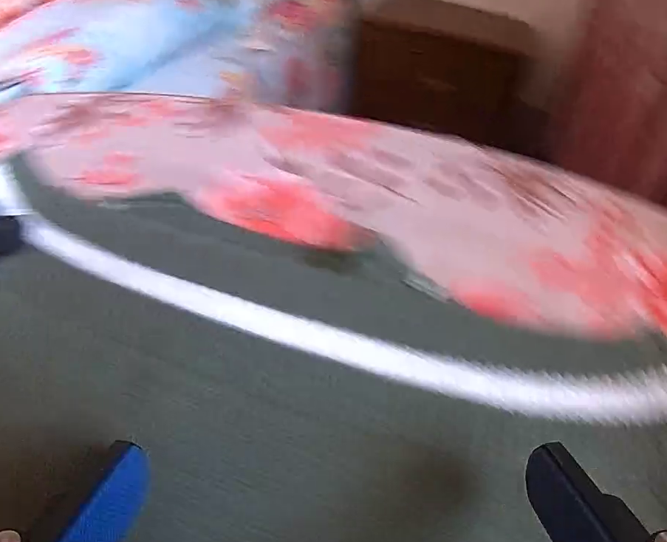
What is the distance between the camera and the sweater seen at (265, 460)? Answer: ~12.6 cm
How much farther off is the point at (627, 58) than the point at (300, 450)? Answer: ~58.5 cm
Estimate the distance from the camera to the point at (116, 314). Answer: ~15.9 cm
